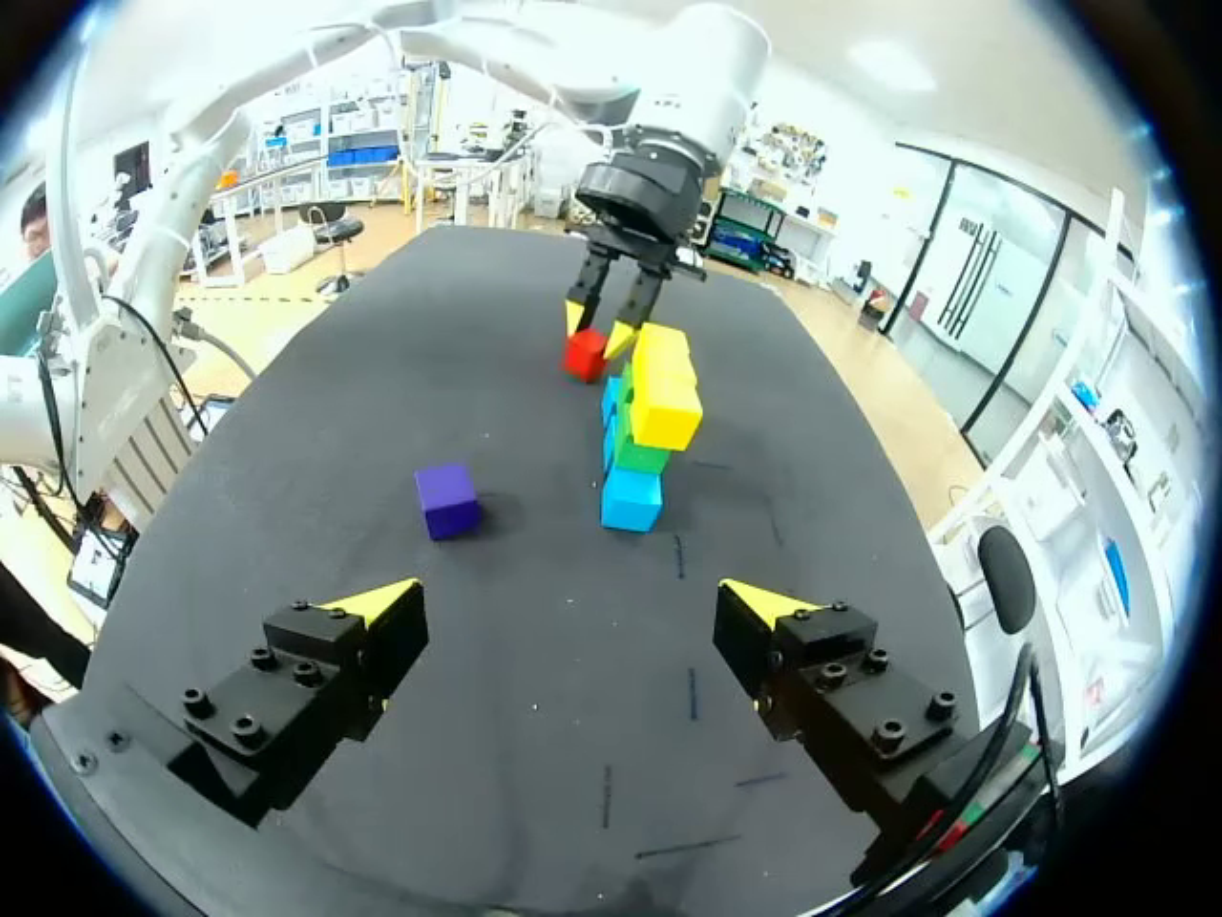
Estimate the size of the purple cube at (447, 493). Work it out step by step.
Physical size ≈ 4.1 cm
Edges: (441, 466), (458, 535)
Size in the image = √((458 − 441)² + (535 − 466)²) = 71 px
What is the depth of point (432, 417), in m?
0.292
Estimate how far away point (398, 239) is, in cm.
262.6
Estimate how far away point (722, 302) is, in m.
0.580
